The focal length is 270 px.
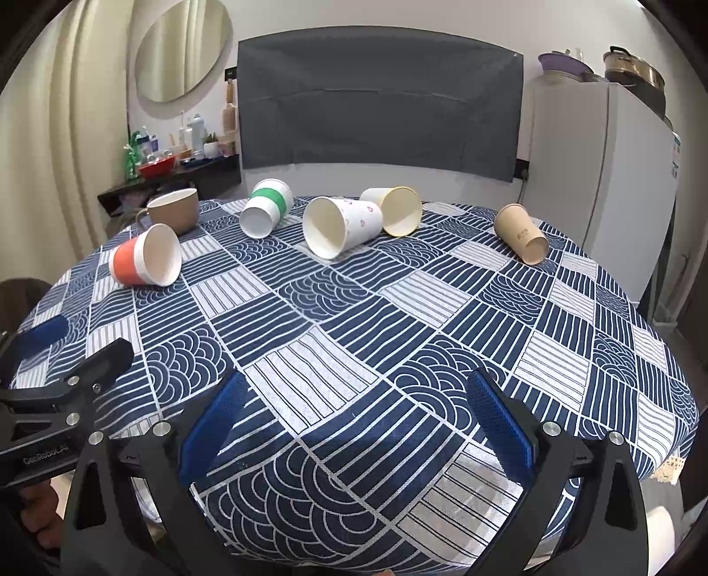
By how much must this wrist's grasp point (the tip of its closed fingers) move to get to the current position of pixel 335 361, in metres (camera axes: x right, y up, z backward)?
(-0.014, -0.013, -0.072)

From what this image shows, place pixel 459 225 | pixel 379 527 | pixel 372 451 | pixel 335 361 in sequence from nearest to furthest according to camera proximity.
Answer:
pixel 379 527 → pixel 372 451 → pixel 335 361 → pixel 459 225

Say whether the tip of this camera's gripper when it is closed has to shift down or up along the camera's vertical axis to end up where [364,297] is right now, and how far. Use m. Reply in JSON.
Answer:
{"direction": "up", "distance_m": 0.034}

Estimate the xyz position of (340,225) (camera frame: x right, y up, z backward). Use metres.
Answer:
(-0.014, 0.079, -0.306)

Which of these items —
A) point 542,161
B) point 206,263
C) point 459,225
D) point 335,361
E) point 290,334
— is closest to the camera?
point 335,361

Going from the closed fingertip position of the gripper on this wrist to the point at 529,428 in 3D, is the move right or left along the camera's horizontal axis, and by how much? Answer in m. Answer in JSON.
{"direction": "right", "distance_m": 0.055}

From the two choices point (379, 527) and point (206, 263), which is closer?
point (379, 527)

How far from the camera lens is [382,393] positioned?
0.177 m

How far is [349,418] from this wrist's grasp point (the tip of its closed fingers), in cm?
5.2

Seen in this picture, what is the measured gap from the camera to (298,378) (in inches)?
7.31

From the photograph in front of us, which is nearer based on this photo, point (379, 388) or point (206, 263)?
point (379, 388)

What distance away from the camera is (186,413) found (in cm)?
7.2

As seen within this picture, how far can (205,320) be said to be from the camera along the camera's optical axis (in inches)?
9.17

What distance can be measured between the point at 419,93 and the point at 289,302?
98.9 centimetres

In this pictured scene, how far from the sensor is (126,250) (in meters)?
0.241

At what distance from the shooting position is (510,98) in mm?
746

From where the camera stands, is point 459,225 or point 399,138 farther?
point 399,138

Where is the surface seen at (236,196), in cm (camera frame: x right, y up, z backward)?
(-53.0, 45.0, -111.0)

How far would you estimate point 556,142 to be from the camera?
2.204 feet

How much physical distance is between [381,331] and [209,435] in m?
0.173

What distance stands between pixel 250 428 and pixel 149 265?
0.228 m

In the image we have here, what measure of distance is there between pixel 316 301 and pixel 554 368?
23.3cm

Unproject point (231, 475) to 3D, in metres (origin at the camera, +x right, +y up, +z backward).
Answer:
(-0.069, -0.103, -0.119)

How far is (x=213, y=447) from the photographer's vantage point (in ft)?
0.242

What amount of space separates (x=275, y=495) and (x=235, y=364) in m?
0.107

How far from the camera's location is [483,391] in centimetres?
9.5

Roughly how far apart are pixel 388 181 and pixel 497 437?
1.078 metres
